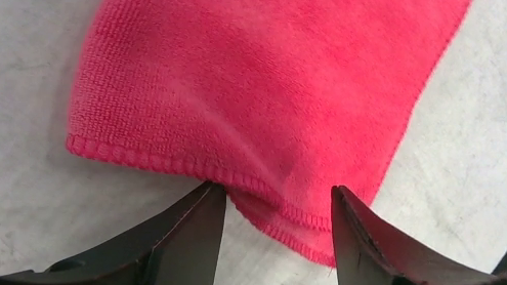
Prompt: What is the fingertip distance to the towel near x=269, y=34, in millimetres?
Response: approximately 57 mm

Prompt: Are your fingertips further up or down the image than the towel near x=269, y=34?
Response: down

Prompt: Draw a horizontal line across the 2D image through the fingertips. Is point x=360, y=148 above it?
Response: yes

